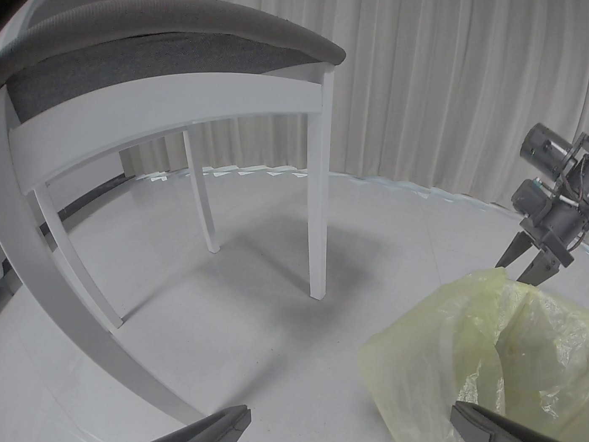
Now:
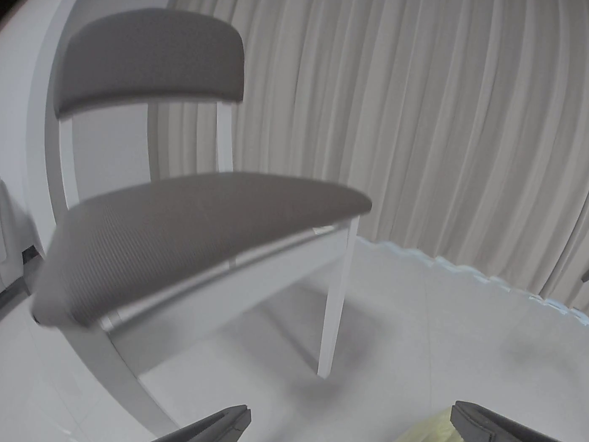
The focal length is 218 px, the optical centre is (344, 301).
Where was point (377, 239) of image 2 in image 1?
[364, 174]
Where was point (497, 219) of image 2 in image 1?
[491, 142]
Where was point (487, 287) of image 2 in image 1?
[487, 214]
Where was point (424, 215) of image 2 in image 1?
[413, 142]
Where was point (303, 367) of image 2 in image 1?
[293, 292]
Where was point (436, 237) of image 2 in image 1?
[429, 166]
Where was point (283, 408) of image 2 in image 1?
[273, 338]
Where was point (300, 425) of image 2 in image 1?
[295, 354]
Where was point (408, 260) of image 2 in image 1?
[401, 191]
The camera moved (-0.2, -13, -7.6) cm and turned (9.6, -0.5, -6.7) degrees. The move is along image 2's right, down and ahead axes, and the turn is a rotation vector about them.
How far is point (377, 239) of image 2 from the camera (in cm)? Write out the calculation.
Same point in image 1: (364, 174)
Lens distortion: too large to triangulate
Estimated depth ≈ 136.8 cm
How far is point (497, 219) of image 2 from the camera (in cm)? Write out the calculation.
Same point in image 1: (491, 142)
Lens distortion: too large to triangulate
Estimated depth ≈ 110.2 cm
